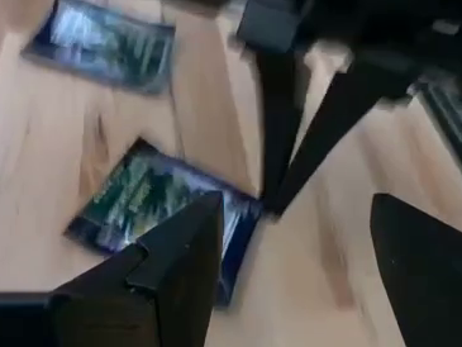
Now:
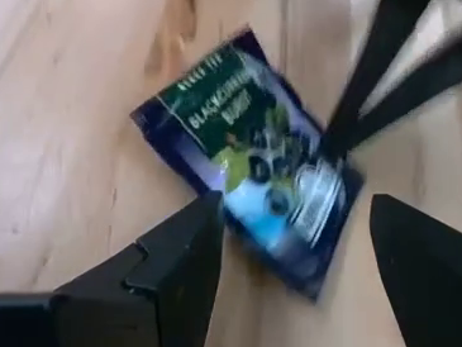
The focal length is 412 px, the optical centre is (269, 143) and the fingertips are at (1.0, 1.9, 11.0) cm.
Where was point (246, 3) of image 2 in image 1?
[143, 121]
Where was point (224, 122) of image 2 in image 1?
[130, 212]
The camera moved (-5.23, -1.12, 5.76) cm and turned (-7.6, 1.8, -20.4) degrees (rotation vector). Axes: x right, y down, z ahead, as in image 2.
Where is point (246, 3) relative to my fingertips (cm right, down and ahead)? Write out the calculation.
Match in image 1: (143, 121)
Lens distortion: small
Without the rotation = (143, 121) rotated by (7.6, -1.8, 20.4) degrees = (152, 19)
Disparity in x = 152 − 246 = -94 px
Pixels from centre = 152 − 269 = -117 px
Depth = (focal length × move right − pixels from centre × move ahead) ÷ disparity = (412 × (-5.23) − (-117) × 5.76) ÷ (-94) = (-2154.76 − (-673.92)) ÷ (-94) = -1480.84 ÷ (-94) = 15.8 cm
Right of the camera = (x − centre x) × depth ÷ focal length = (246 − 269) × 15.8 ÷ 412 = -0.9 cm
Down from the camera = (y − centre y) × depth ÷ focal length = (3 − 143) × 15.8 ÷ 412 = -5.4 cm
From the fingertips = (right, down, depth) − fingertips = (-0.9, -5.4, 15.8) − (1.0, 1.9, 11.0) = (-1.9, -7.3, 4.8) cm
Between the fingers? no
